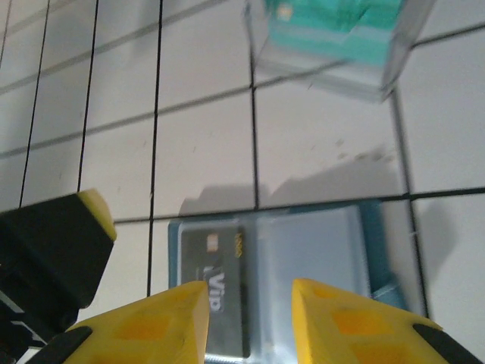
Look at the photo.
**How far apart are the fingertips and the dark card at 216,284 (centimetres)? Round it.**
~13 cm

